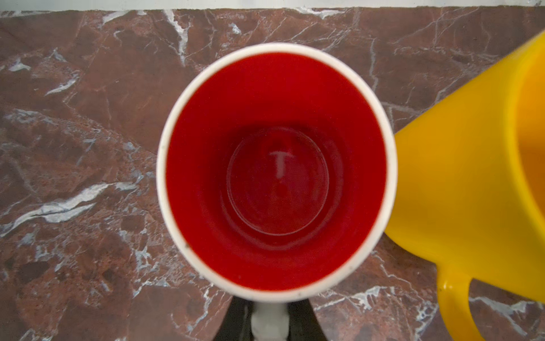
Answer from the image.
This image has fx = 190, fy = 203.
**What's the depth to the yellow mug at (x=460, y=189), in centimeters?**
5.9 centimeters

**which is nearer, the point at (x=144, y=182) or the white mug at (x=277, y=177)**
the white mug at (x=277, y=177)

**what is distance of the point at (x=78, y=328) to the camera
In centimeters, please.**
14.4 centimeters

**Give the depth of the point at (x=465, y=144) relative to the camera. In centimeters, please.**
5.7 centimeters

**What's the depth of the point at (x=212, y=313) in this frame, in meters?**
0.137 meters

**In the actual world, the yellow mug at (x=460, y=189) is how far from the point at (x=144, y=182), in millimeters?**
194 millimeters

